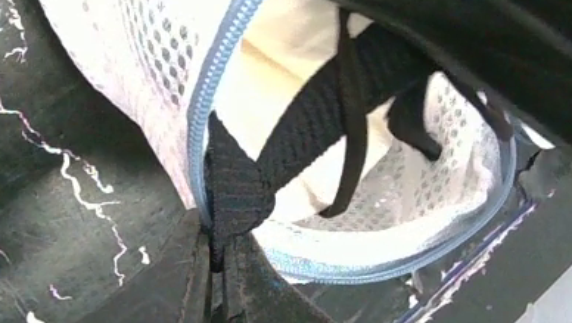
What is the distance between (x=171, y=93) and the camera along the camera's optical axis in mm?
120

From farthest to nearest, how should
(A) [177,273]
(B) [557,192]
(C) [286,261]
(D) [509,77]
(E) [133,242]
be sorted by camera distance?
(B) [557,192] > (E) [133,242] > (C) [286,261] > (D) [509,77] > (A) [177,273]

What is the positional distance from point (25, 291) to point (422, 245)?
12.9 centimetres

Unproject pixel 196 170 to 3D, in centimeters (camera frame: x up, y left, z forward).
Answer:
(-0.2, 1.6, 11.5)

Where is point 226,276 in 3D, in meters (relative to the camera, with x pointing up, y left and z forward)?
(-0.019, 0.010, 0.106)

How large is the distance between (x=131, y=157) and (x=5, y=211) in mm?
46

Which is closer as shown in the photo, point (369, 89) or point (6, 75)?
point (369, 89)

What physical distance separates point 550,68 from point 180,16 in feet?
0.239

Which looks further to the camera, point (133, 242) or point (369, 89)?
point (133, 242)

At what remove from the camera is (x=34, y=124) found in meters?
0.198

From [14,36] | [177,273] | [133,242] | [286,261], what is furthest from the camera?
[133,242]

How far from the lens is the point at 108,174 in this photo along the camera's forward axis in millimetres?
215

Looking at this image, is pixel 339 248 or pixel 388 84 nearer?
pixel 388 84

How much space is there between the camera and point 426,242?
0.182 meters

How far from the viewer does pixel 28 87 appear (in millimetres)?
195

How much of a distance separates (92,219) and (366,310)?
14.1 cm

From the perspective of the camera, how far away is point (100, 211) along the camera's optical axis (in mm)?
216

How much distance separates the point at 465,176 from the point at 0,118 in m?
0.142

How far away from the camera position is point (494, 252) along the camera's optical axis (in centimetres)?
33.8

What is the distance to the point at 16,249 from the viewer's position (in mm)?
202

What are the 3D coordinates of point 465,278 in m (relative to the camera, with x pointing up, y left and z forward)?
(-0.058, -0.088, 0.328)

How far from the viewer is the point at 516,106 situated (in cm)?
13.5

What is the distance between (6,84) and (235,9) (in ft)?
0.388
